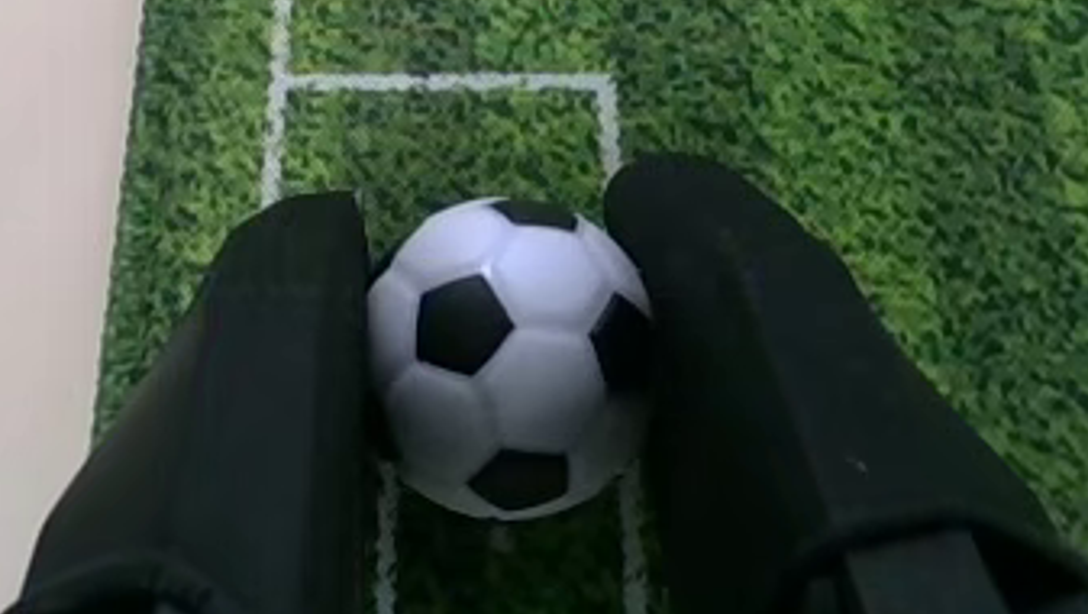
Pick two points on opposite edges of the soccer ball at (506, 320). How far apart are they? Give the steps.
True span ≈ 2.0 cm
Edge pixels: (506, 205), (506, 521)
Apparent span = 521 − 205 = 316 px
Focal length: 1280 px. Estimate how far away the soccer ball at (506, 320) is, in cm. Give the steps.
Distance from the camera = focal length × true span / apparent span = 1280 × 2.0 / 316 = 8.1 cm
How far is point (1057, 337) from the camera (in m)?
0.103
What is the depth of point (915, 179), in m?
0.110
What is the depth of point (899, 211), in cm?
10.9
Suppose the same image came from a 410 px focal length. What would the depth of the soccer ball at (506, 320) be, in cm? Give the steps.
Distance from the camera = focal length × true span / apparent span = 410 × 2.0 / 316 = 2.6 cm
